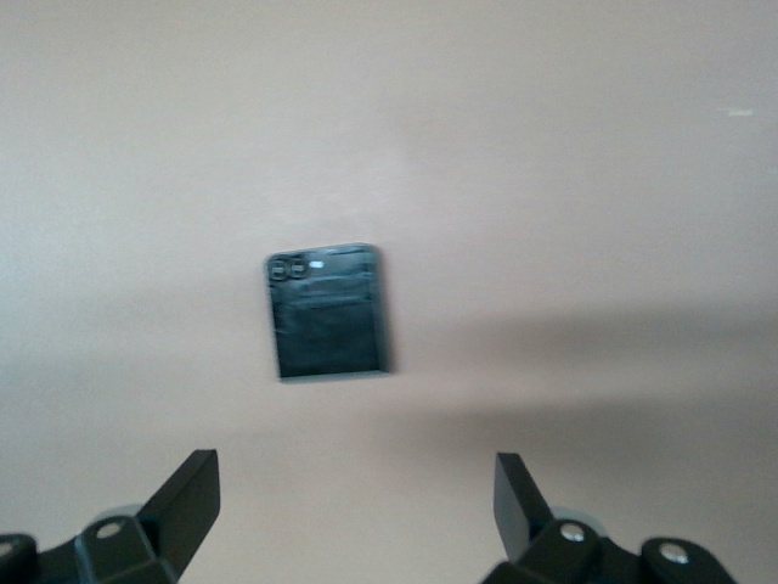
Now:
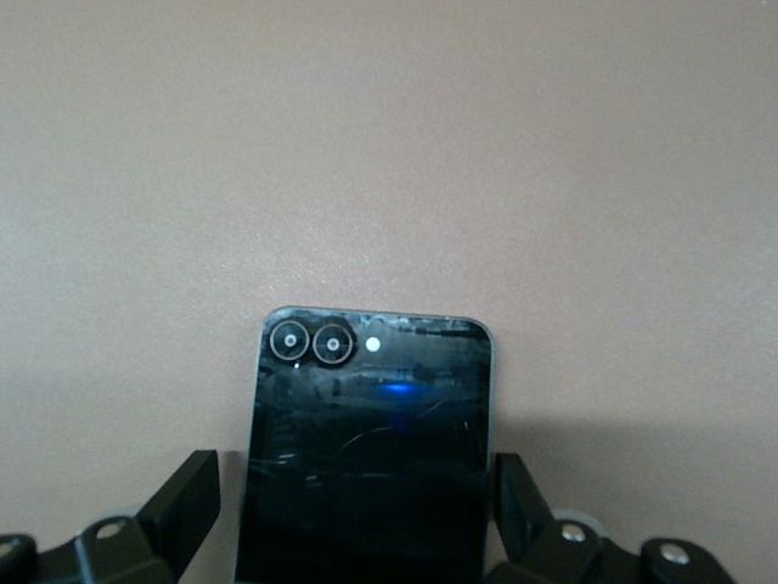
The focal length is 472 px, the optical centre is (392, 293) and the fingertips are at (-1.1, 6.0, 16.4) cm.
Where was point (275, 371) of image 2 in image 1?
[275, 285]
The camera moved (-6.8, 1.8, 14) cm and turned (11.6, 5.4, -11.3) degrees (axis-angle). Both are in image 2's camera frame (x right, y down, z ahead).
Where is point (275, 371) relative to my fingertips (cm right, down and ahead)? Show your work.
In image 1: (275, 285)
Lens distortion: small
Without the rotation = (275, 285) rotated by (-11.6, -5.4, 11.3) degrees = (219, 354)
Parallax in x = 219 - 275 = -56 px
Pixels from centre = 219 - 392 = -173 px
Depth = (focal length * move right - pixels from centre * move ahead) / parallax = (472 * (-6.8) - (-173) * 14) / (-56) = (-3209.6 - (-2422)) / (-56) = -787.6 / (-56) = 14.1 cm
Right of the camera = (x - centre x) * depth / focal length = (275 - 392) * 14.1 / 472 = -3.5 cm
Down from the camera = (y - centre y) * depth / focal length = (371 - 293) * 14.1 / 472 = 2.3 cm
Offset = (right, down, depth) - fingertips = (-3.5, 2.3, 14.1) - (-1.1, 6.0, 16.4) = (-2.4, -3.7, -2.3) cm
If I closed now, would that point be between the fingertips? no
